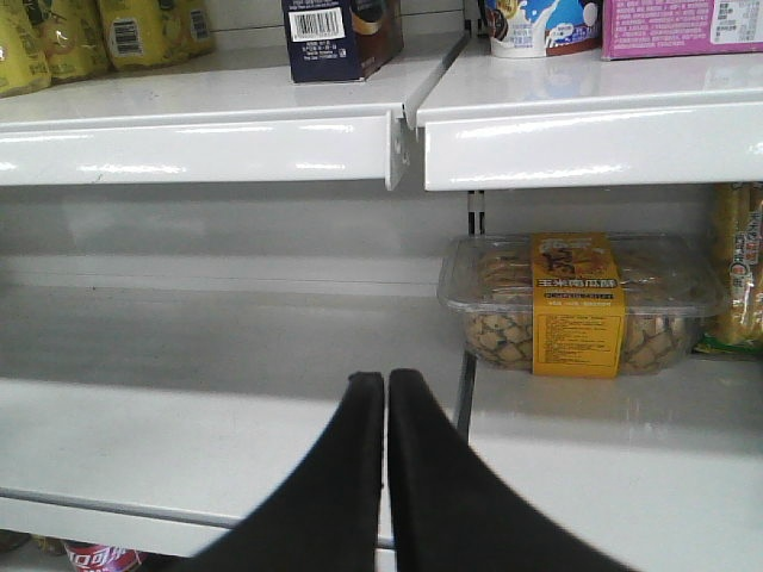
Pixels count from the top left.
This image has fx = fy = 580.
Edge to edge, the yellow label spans 0.074 meters.
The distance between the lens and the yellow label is 0.502 meters.
